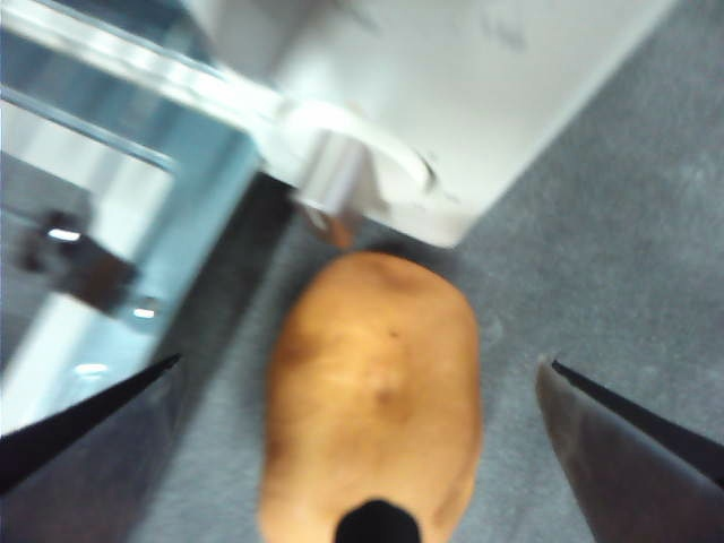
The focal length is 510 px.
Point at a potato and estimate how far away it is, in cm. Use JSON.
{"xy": [373, 396], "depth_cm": 12.8}
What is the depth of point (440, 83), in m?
0.08
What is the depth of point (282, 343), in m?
0.14
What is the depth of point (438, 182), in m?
0.11
